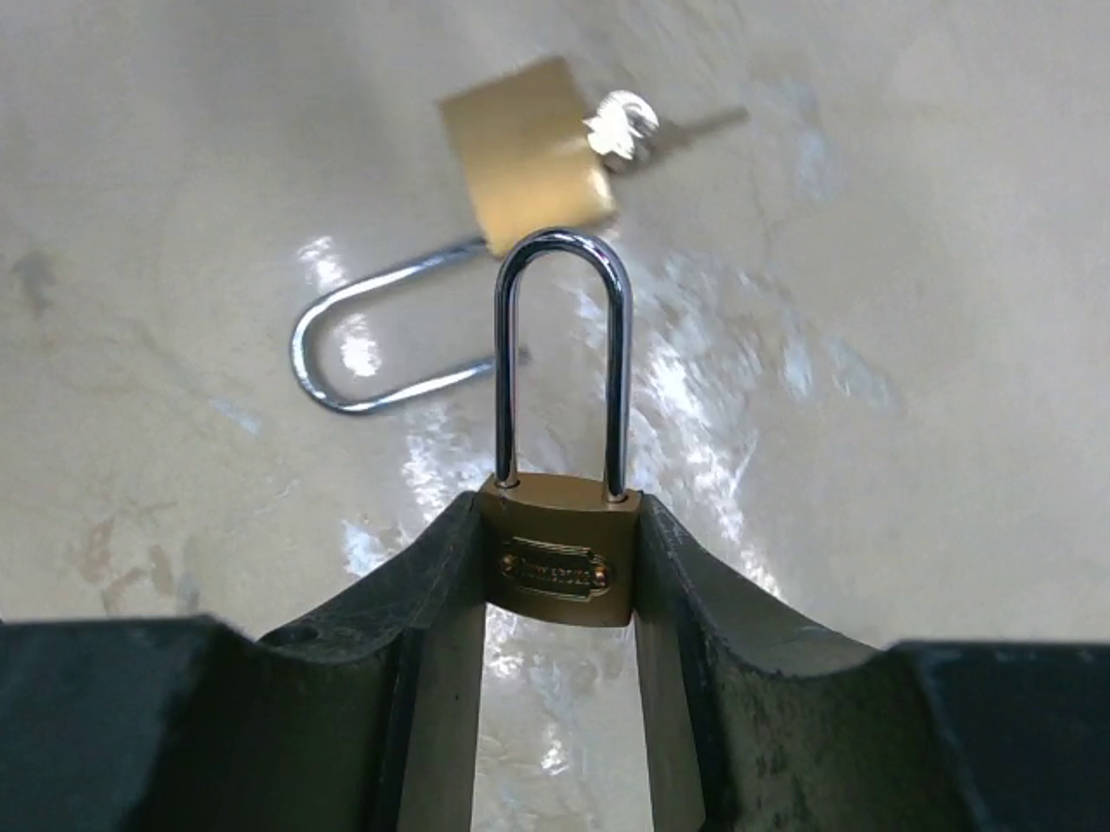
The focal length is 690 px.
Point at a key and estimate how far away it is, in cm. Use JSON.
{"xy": [646, 127], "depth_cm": 22.9}
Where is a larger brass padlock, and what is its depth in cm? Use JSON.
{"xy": [524, 146], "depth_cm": 22.3}
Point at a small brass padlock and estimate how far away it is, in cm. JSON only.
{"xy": [555, 574], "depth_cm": 13.2}
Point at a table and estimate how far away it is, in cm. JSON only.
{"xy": [902, 347], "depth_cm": 23.6}
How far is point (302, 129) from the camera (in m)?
0.24
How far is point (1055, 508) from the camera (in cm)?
23.5
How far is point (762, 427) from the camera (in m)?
0.24
